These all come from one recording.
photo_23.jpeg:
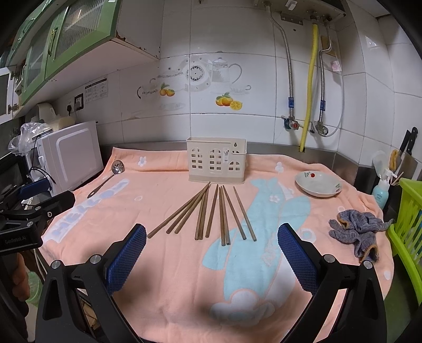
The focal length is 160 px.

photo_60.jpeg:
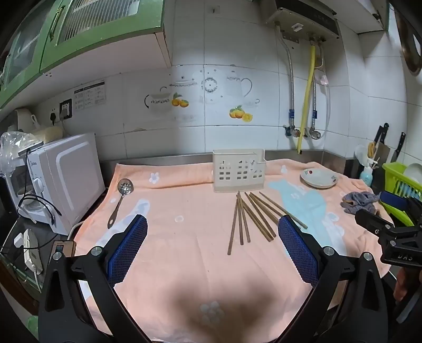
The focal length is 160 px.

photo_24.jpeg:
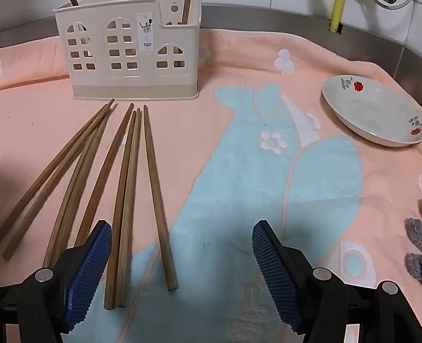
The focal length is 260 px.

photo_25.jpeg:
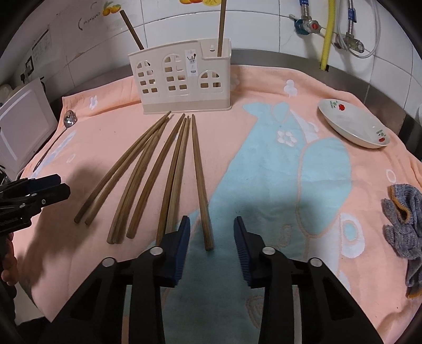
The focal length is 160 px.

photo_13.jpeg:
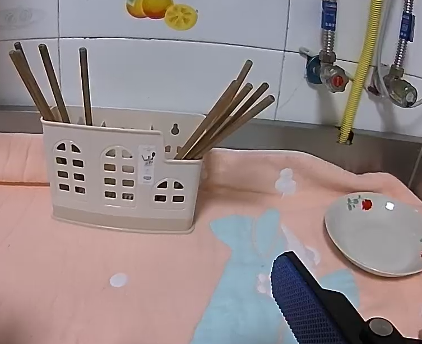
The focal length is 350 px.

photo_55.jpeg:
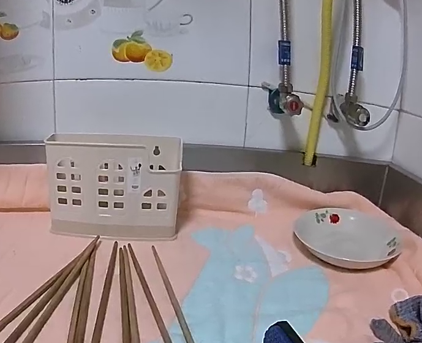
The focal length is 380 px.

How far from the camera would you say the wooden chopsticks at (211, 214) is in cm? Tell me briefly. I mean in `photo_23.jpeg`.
Looks like 39.2 centimeters.
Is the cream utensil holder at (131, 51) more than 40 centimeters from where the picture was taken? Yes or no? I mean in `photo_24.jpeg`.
no
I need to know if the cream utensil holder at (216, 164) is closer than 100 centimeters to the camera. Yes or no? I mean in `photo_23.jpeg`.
yes
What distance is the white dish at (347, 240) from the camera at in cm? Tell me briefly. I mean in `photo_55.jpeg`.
About 59.1 centimeters.
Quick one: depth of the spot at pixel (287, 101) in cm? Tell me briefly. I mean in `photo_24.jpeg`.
36.2 centimeters from the camera.
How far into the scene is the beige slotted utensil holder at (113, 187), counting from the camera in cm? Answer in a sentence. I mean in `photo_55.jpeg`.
The camera is 50.9 centimeters from the beige slotted utensil holder at (113, 187).
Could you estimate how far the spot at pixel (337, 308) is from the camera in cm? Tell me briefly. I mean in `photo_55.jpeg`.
Looks like 41.6 centimeters.
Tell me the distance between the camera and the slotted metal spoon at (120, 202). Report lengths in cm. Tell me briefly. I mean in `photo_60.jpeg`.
Looks like 49.3 centimeters.
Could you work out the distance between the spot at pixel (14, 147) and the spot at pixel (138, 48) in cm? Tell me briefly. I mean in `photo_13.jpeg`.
Roughly 23.9 centimeters.
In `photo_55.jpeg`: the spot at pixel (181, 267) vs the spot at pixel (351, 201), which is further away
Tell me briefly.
The more distant is the spot at pixel (351, 201).
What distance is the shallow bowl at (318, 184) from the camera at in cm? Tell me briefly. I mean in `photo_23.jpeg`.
I'd estimate 49.9 centimeters.
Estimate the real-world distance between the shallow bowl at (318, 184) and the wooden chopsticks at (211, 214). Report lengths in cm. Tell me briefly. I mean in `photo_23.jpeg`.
~41.0 centimeters
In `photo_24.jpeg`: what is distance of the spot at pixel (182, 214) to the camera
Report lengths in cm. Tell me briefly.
Close to 21.2 centimeters.
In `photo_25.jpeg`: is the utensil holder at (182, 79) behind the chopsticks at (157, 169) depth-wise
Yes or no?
yes
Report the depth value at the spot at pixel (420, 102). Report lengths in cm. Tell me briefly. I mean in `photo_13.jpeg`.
50.5 centimeters from the camera.
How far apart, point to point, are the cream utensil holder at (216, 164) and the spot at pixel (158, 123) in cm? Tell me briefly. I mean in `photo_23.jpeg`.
Around 31.0 centimeters, point to point.
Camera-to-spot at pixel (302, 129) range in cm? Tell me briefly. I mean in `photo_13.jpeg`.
Estimated at 51.7 centimeters.
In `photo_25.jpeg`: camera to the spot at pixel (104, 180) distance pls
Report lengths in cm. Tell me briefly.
Depth: 18.8 centimeters.
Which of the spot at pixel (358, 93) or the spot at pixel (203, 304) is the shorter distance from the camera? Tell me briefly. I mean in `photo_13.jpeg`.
Closer: the spot at pixel (203, 304)
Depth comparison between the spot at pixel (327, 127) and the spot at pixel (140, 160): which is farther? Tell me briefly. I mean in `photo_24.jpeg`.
The spot at pixel (327, 127) is farther.
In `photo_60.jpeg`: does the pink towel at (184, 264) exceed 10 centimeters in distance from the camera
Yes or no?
yes
